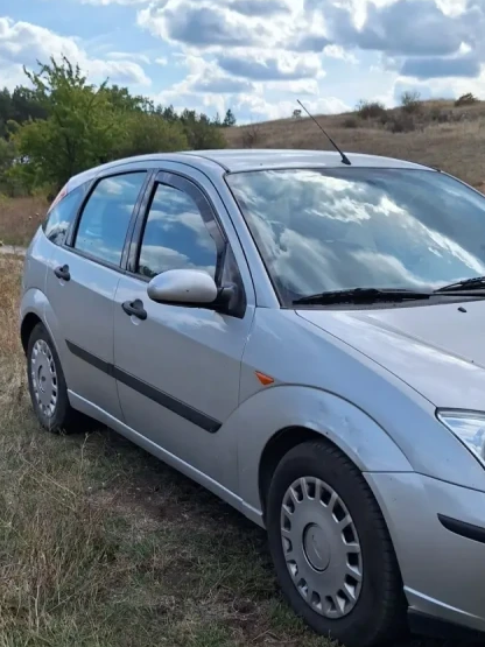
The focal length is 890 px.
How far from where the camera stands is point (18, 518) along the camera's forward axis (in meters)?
4.08

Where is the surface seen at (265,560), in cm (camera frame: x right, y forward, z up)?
(9, 364, -99)

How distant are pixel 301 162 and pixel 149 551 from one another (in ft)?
6.08

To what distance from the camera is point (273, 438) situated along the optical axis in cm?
313

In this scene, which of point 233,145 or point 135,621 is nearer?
point 135,621

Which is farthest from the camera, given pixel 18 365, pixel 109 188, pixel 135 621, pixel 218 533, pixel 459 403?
pixel 18 365

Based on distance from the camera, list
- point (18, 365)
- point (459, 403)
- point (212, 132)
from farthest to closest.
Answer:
point (212, 132) > point (18, 365) > point (459, 403)

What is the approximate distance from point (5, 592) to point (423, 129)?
175ft

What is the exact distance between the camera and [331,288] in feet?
10.9

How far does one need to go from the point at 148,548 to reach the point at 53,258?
1.98 metres

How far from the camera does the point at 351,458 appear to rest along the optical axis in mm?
2726

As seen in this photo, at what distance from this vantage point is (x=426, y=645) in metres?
2.91

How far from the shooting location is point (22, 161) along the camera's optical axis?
4248cm

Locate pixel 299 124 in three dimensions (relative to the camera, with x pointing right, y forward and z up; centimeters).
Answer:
(416, 6594, 1430)

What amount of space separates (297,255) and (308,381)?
2.24 ft

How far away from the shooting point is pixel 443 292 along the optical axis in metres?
3.41

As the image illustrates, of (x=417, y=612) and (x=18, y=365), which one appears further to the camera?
(x=18, y=365)

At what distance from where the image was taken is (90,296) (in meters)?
4.55

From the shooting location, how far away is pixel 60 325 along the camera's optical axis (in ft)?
16.2

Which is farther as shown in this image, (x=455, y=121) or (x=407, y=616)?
(x=455, y=121)

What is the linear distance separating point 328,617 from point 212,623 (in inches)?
19.2

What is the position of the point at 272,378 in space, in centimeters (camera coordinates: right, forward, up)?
(11, 313, -19)

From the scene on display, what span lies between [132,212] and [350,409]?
2023 millimetres
